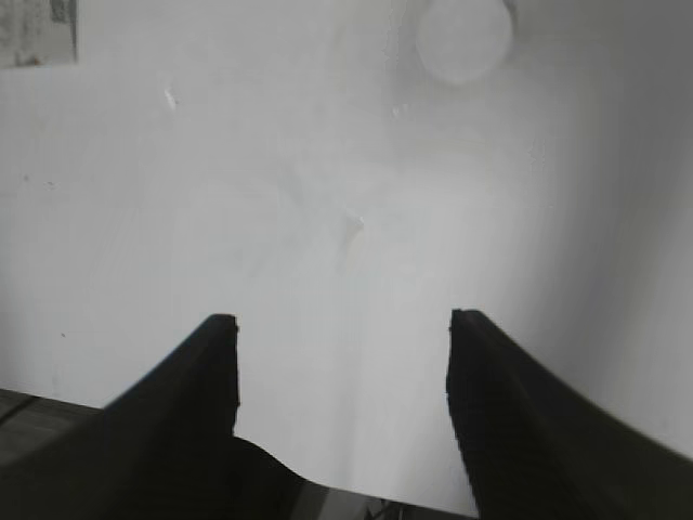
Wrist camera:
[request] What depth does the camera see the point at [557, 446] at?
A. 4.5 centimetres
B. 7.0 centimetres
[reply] B
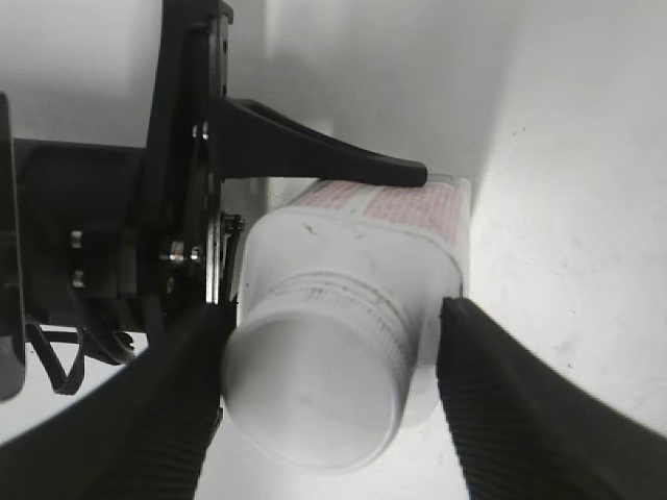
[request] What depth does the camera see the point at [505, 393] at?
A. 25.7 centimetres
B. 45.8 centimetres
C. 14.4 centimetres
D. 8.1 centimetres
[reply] D
